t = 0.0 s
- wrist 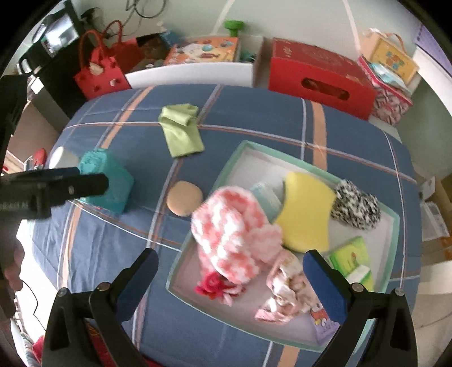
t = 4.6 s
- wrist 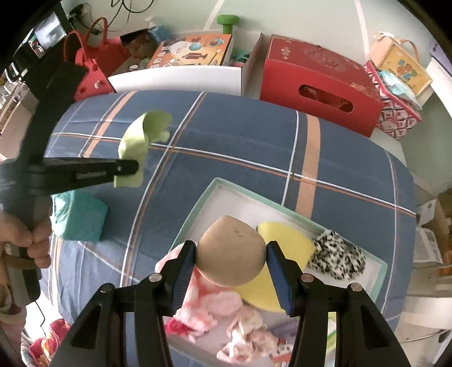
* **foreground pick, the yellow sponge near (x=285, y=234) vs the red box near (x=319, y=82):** the yellow sponge
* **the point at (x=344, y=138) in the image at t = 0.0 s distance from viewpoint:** 10.8 in
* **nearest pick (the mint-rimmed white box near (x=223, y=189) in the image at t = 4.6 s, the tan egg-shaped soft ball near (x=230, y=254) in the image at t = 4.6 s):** the tan egg-shaped soft ball
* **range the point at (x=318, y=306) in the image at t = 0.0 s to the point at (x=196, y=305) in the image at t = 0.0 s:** 5.9 in
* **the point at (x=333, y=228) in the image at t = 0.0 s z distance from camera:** 8.5 in
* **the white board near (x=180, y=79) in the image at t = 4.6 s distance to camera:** 12.9 in
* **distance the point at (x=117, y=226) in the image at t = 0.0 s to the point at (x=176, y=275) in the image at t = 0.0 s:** 5.3 in
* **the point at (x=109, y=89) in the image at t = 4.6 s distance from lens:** 14.8 in
